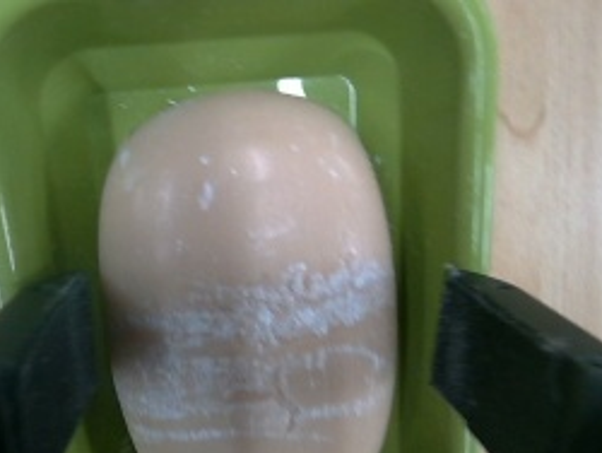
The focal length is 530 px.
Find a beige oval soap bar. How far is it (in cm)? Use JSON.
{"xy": [249, 278], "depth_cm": 8.3}
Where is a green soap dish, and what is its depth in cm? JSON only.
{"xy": [68, 66], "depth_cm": 10.5}
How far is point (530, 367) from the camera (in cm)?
7.0
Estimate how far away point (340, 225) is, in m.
0.08
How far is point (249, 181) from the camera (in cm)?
8.0
